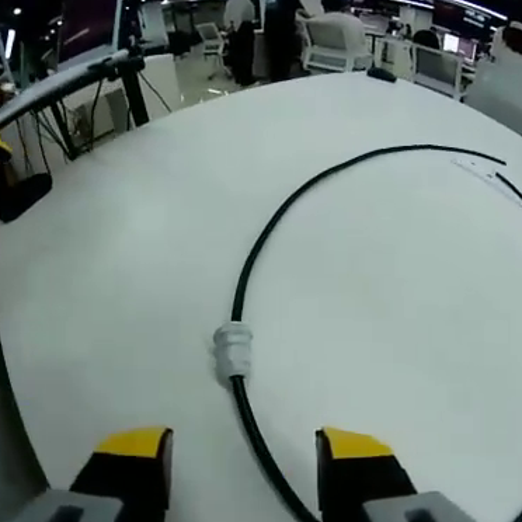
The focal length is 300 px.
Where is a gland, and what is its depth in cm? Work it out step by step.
Pixel: (232, 351)
Opposite edges: (213, 355), (250, 355)
Apparent span = 250 - 213 = 37 px
Actual span ~ 2.2 cm
Depth = focal length * actual span / apparent span = 300 * 2.2 / 37 = 17.8 cm
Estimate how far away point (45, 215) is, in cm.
30.2
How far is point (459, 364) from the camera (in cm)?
16.0
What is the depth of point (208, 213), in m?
0.264
